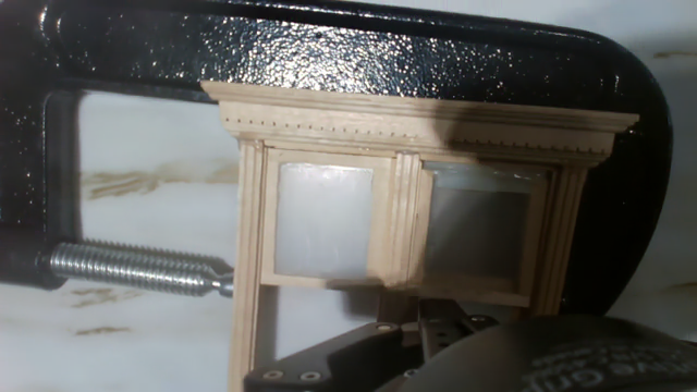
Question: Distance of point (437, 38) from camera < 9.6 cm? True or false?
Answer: false

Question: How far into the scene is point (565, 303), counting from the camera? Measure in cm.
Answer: Around 21.0 cm.

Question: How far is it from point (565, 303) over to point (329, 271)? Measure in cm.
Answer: approx 10.1 cm

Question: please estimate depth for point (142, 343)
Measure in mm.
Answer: About 251 mm from the camera.

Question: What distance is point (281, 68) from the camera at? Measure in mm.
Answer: Its depth is about 204 mm.

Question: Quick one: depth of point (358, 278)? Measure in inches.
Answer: Roughly 8.3 in.

